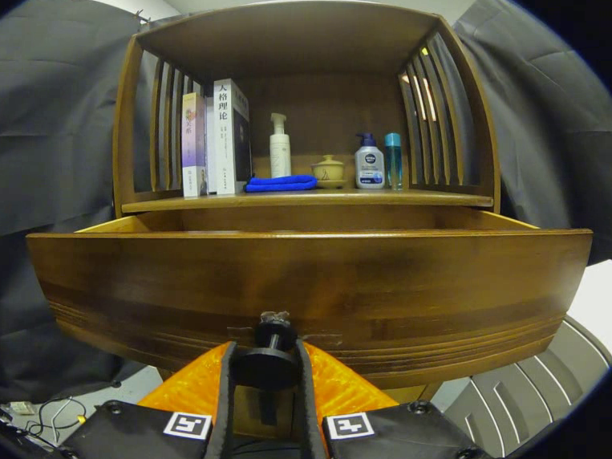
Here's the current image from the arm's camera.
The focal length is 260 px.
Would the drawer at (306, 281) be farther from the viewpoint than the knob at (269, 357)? Yes
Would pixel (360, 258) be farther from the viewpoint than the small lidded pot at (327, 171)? No
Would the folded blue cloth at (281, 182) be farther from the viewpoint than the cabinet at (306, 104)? No
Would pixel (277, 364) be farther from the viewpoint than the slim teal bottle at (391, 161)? No
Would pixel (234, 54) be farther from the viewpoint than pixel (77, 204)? No
